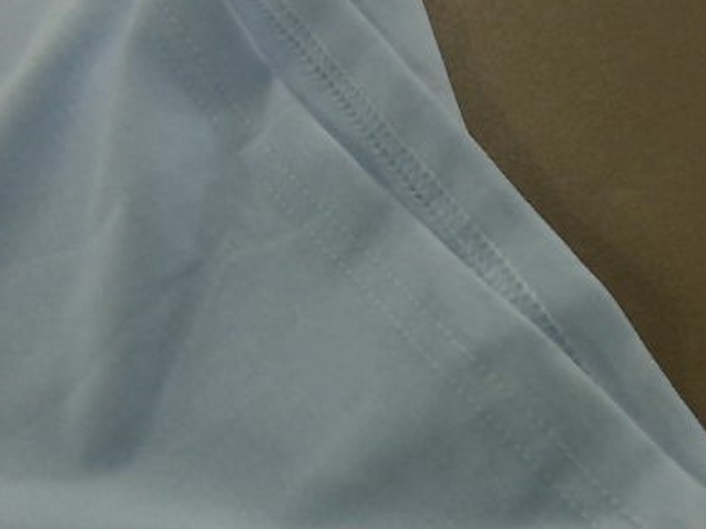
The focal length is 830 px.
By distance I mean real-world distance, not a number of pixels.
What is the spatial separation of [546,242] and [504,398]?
0.035 metres

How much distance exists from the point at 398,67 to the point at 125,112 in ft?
0.237

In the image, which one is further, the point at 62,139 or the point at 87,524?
the point at 62,139

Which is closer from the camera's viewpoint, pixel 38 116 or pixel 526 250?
pixel 526 250

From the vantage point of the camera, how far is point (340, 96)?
0.206 metres

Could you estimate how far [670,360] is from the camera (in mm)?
166

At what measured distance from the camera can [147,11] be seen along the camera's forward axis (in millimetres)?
230

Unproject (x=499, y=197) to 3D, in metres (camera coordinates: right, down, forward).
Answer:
(0.033, -0.015, 0.187)

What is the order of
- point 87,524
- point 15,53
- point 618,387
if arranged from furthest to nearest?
1. point 15,53
2. point 87,524
3. point 618,387

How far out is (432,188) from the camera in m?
0.192

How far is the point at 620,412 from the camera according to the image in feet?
0.543

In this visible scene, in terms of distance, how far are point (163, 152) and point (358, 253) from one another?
5.9cm

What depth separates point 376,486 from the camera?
0.175 meters

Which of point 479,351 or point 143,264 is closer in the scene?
point 479,351

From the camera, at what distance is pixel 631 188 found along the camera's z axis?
18.0 cm

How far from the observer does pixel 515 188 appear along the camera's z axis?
18.7 centimetres

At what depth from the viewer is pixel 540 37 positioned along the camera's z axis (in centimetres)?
19.8

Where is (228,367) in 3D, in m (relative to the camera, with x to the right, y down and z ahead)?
(-0.028, 0.023, 0.192)

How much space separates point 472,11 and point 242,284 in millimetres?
87

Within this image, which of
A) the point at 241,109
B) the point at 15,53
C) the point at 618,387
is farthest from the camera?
the point at 15,53

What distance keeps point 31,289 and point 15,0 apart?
88mm

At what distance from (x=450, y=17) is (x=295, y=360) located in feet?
0.304

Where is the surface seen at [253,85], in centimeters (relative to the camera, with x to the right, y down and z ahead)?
(-2.5, -4.5, 21.4)
